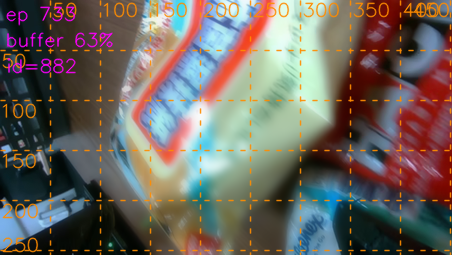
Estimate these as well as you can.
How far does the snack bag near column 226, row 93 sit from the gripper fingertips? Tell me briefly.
About 5 centimeters.
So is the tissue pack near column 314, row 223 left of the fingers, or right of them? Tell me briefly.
Right, no doubt.
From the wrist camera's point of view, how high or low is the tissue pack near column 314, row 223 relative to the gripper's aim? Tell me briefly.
Jog 1 centimeter down.
